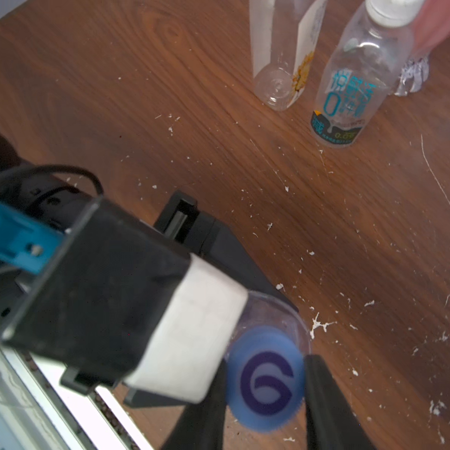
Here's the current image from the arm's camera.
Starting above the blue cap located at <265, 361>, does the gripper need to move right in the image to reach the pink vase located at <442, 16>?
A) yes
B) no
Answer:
A
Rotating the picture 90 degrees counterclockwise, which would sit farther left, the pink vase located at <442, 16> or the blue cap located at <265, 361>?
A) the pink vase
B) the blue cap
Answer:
A
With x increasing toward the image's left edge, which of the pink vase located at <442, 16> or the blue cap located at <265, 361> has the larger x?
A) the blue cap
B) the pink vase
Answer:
A
